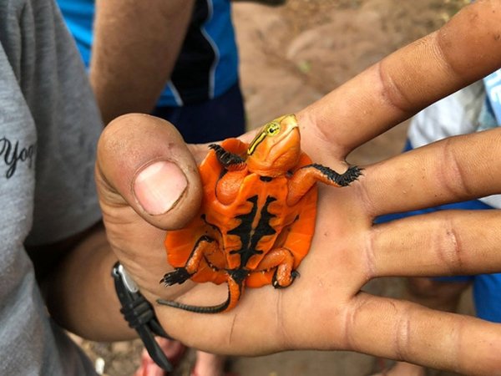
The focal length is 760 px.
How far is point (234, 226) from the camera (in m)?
0.21
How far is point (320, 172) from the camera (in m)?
0.21
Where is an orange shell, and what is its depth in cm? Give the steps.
Position in the image: (228, 219)
Edge pixels: (168, 254), (316, 192)
Size in the image = sqrt((316 - 168)^2 + (254 - 192)^2) = 160 px
Real size ≈ 4.5 cm
Distance from the camera = focal length * real size / size in the image = 760 * 4.5 / 160 = 21.4 cm
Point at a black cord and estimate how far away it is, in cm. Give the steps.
Position in the image: (140, 316)
Edge pixels: (114, 264), (169, 371)
Size in the image = sqrt((169 - 114)^2 + (371 - 264)^2) = 120 px
Real size ≈ 3.5 cm
Distance from the camera = focal length * real size / size in the image = 760 * 3.5 / 120 = 22.2 cm
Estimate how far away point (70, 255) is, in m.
0.25
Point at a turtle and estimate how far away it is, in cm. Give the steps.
Position in the image: (250, 215)
Edge pixels: (184, 308), (299, 131)
Size in the image = sqrt((299 - 184)^2 + (308 - 131)^2) = 211 px
Real size ≈ 5.8 cm
Distance from the camera = focal length * real size / size in the image = 760 * 5.8 / 211 = 20.9 cm
